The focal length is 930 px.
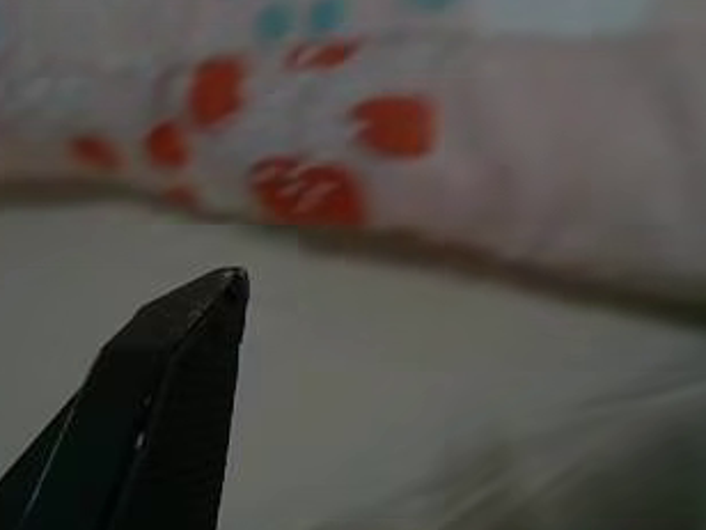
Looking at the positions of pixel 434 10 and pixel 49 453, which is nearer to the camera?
pixel 49 453

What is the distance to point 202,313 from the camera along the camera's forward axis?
9.9 cm

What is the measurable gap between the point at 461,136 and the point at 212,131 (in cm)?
9.3

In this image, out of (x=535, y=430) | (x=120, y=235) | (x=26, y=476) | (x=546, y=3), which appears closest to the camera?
(x=26, y=476)

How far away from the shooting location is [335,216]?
0.293 metres

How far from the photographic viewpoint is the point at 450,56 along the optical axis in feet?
0.820

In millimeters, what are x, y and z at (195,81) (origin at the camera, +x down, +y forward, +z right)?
(-60, 305, -50)

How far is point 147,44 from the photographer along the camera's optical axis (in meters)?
0.312

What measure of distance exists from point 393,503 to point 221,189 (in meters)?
0.124

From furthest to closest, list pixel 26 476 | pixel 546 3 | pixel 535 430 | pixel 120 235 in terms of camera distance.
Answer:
pixel 120 235
pixel 535 430
pixel 546 3
pixel 26 476

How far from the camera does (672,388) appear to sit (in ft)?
0.991

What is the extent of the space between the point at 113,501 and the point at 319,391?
0.909ft

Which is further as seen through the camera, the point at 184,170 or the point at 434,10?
the point at 184,170

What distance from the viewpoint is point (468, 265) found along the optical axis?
1.095 ft

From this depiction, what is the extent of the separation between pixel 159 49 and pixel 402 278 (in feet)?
0.384

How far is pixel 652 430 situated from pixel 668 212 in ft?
0.345

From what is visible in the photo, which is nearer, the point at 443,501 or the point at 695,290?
the point at 695,290

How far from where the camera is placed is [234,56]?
293 millimetres

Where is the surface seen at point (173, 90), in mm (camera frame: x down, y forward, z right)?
(-58, 312, -59)

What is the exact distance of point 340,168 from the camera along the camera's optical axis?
279 millimetres

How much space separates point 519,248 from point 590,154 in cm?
4.0

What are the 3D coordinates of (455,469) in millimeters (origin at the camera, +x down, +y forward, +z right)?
(69, 326, 36)

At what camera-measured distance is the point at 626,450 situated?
1.028 feet
